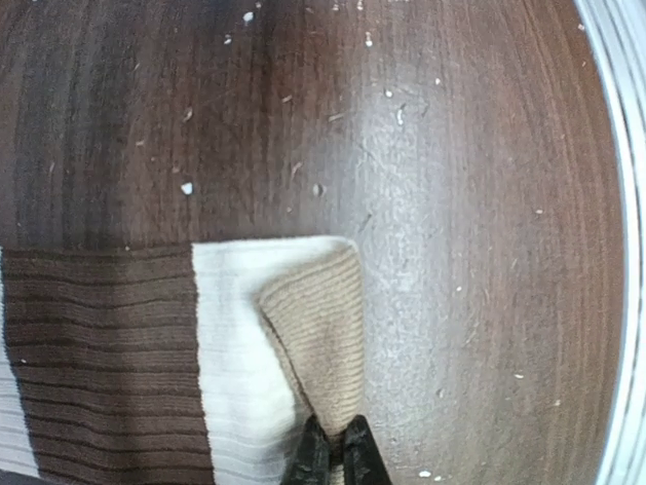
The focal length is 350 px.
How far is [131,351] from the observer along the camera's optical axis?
84mm

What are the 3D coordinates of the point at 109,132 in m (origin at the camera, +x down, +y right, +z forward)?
(-0.033, -0.063, 0.086)

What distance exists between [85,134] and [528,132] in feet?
0.518

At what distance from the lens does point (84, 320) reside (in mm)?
81

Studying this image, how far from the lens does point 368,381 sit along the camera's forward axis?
3.86 inches

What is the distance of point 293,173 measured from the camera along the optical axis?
3.81 inches

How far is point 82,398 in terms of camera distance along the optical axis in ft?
0.259

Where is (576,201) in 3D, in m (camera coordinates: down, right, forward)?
(-0.019, 0.111, 0.123)

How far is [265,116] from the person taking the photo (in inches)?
3.78

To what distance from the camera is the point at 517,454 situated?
0.363 feet

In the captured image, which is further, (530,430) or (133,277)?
(530,430)

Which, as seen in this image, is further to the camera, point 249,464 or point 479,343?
point 479,343

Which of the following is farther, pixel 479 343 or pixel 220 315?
pixel 479 343

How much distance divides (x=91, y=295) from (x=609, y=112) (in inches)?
9.64

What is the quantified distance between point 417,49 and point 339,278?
0.284 feet

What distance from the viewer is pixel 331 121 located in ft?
0.328

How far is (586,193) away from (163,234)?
169mm

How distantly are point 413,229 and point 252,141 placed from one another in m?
0.055

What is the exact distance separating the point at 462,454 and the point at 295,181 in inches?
4.45

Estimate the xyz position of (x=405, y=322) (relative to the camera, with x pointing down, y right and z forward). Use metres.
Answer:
(0.024, 0.025, 0.102)

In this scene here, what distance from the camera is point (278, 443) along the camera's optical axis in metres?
0.085
